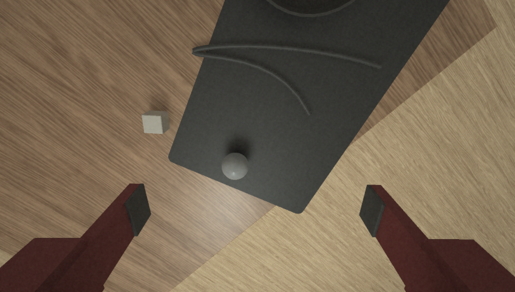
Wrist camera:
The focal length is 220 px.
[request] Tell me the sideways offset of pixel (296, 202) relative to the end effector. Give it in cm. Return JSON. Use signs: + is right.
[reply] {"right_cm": 7.3}
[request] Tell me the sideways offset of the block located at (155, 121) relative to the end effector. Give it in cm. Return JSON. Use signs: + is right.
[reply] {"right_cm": -14.5}
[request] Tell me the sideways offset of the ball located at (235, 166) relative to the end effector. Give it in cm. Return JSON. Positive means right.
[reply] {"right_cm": -3.1}
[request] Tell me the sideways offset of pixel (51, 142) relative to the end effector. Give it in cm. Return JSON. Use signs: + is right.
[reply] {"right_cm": -33.7}
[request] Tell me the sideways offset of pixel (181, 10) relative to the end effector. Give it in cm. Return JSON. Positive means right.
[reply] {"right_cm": -9.8}
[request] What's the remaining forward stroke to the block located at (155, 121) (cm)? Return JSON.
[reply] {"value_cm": 22.0}
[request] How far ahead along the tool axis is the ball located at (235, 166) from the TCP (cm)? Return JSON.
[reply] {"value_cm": 20.2}
